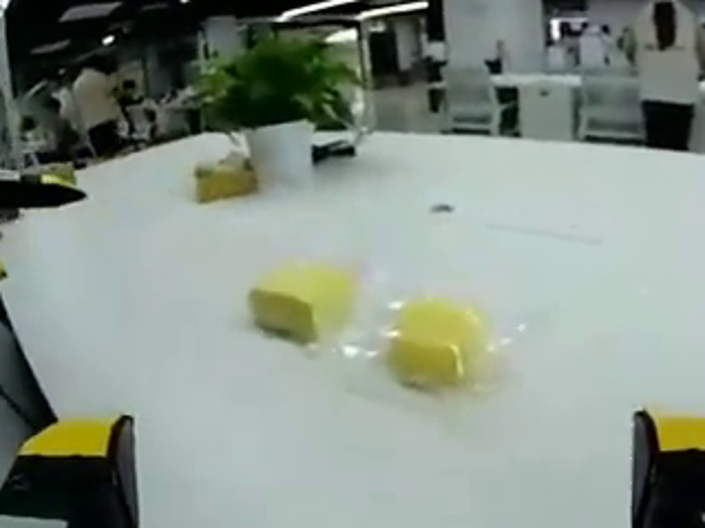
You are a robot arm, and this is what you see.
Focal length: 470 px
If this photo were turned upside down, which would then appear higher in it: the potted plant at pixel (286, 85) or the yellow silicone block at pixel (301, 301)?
the yellow silicone block
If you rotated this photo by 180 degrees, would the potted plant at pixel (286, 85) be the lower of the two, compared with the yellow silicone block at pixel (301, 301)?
yes
